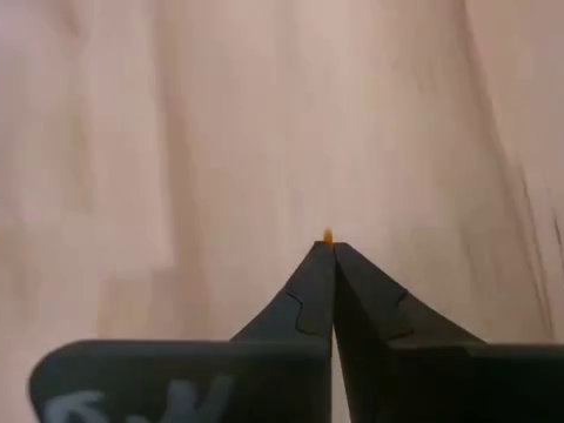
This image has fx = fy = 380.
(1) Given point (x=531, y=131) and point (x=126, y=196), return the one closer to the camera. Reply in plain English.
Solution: Point (x=531, y=131) is nearer the lens.
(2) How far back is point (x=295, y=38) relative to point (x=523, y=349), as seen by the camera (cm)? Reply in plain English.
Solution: Just about 12.6 centimetres.
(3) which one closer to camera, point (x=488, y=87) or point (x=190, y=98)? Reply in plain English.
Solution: Point (x=488, y=87), by the look of it.
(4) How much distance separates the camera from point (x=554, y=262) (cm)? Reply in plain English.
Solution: Roughly 11.9 centimetres from the viewpoint.
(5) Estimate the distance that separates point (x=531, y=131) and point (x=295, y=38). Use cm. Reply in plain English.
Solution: About 9.8 centimetres apart.
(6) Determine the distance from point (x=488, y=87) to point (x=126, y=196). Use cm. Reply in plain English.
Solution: It's about 15.9 centimetres.
